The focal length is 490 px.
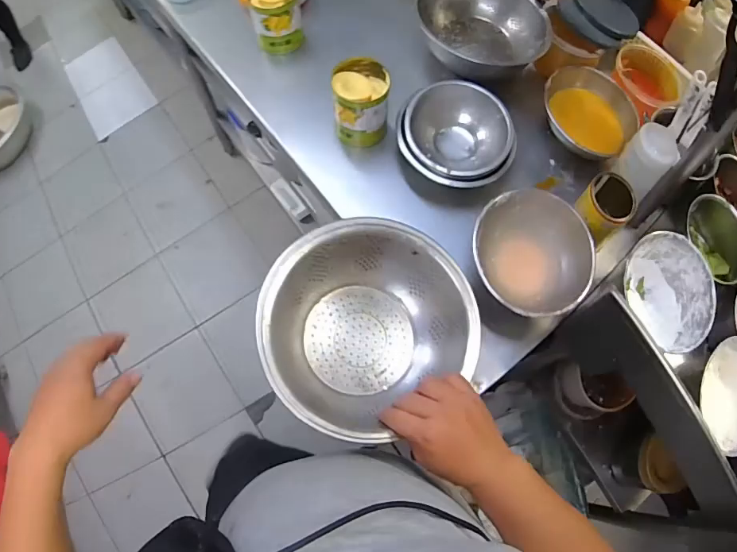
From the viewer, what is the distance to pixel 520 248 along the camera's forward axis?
64.1 cm

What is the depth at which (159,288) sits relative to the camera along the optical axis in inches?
61.77

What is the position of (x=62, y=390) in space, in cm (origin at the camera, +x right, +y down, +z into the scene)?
(-27.4, 11.5, 38.1)

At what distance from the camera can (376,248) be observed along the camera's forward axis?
56.0cm

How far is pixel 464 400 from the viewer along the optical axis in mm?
477

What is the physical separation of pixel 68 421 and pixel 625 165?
737 mm

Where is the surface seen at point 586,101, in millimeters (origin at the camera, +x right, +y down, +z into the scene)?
(383, -276, 737)

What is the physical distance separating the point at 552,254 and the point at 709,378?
0.311 m

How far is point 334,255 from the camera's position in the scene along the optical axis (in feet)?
1.846

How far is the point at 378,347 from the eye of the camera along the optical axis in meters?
0.577

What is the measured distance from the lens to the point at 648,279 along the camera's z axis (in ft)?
2.193

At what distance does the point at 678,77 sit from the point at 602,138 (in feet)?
0.690

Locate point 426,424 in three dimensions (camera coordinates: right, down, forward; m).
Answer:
(0.060, 0.143, 0.459)

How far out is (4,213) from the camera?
1.656 m

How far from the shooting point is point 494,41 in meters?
0.786
